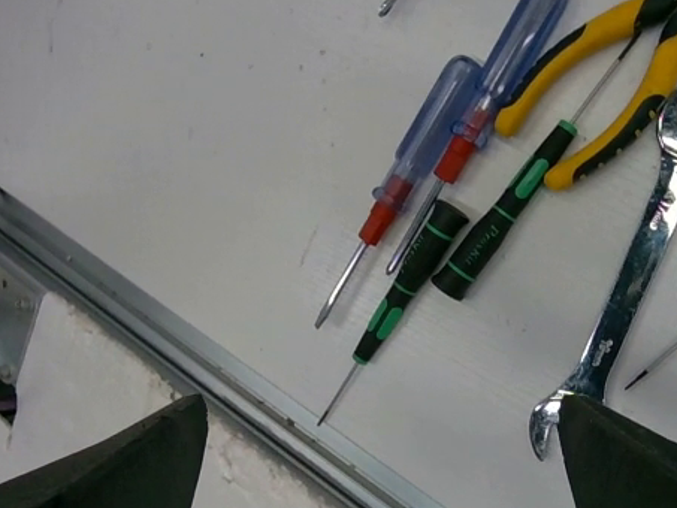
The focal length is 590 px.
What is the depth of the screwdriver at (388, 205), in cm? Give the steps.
Physical size: about 16.2 cm
Edge pixels: (318, 328), (472, 60)
Size in the image = sqrt((472 - 318)^2 + (328 - 60)^2) = 309 px
Depth = focal length * physical size / size in the image = 590 * 16.2 / 309 = 30.9 cm
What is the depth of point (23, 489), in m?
0.088
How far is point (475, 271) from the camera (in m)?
0.286
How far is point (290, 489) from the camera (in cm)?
35.0
